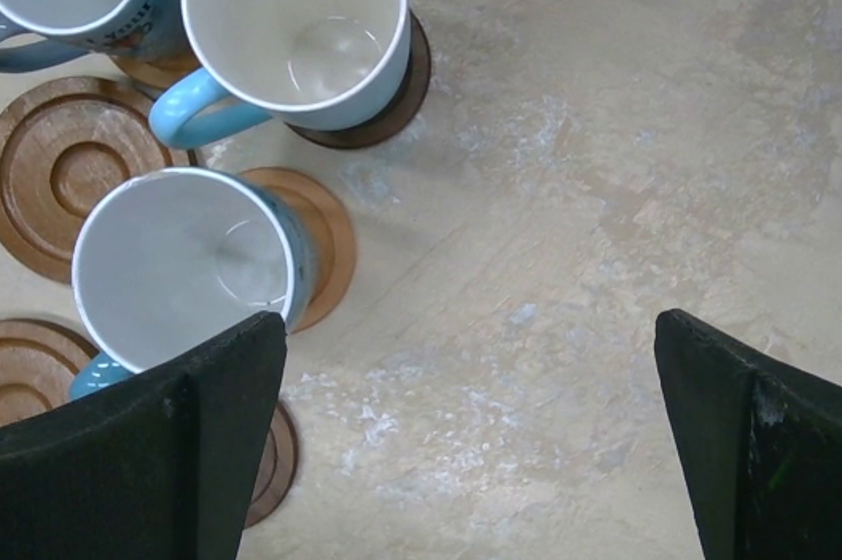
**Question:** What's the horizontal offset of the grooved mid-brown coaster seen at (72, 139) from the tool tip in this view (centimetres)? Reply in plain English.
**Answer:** Taken left-right from the claw, the grooved mid-brown coaster seen at (72, 139) is located 20.9 centimetres to the left.

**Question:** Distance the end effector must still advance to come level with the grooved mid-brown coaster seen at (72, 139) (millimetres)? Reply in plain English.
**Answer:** Ignoring sideways offset, the grooved mid-brown coaster seen at (72, 139) is ahead of the fingertips along the gripper's axis by 169 millimetres.

